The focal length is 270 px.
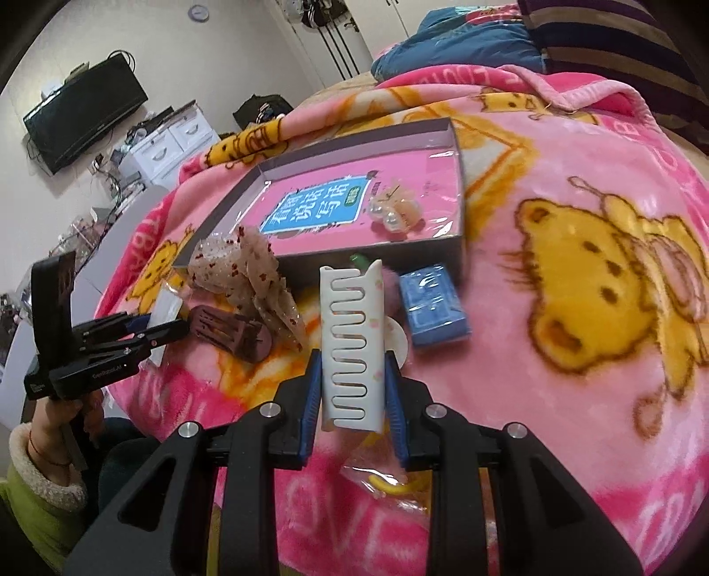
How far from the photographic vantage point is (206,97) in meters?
1.491

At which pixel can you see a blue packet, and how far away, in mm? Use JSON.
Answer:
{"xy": [432, 306], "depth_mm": 135}

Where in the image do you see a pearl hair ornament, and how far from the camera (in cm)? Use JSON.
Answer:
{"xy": [395, 213], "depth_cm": 20.1}

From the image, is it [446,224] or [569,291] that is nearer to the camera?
[569,291]

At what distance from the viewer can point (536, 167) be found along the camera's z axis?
0.205 m

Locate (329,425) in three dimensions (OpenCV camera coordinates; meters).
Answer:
(-0.010, 0.056, 0.104)

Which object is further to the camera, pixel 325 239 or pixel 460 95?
pixel 460 95

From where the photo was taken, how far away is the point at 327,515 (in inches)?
4.38

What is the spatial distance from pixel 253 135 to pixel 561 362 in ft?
1.963

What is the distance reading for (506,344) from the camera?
0.422 feet

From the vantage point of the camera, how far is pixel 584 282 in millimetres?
124

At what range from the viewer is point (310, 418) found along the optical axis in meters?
0.077

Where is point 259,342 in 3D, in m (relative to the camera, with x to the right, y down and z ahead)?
(-0.065, 0.035, 0.180)

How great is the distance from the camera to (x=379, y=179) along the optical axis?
0.278 m

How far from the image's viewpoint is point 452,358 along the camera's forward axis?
0.137m

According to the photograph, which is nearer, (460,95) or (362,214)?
(362,214)

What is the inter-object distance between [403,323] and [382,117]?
0.420 metres

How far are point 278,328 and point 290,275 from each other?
44 millimetres

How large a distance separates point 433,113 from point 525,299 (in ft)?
1.225
